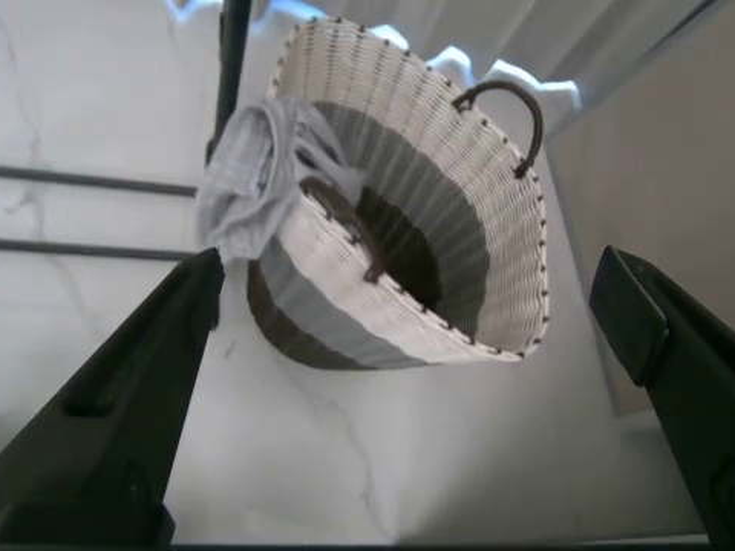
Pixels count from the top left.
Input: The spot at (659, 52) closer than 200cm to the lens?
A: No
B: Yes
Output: B
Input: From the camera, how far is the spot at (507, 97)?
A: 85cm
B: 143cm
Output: B
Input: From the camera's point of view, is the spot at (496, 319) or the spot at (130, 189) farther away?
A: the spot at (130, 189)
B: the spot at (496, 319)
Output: A
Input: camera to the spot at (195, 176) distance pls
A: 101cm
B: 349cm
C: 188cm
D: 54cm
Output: A
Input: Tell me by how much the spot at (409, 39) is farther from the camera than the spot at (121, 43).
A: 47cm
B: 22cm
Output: B
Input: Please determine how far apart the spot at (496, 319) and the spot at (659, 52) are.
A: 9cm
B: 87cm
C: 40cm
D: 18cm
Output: B
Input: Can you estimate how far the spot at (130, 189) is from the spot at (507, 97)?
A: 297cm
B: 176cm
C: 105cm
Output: C
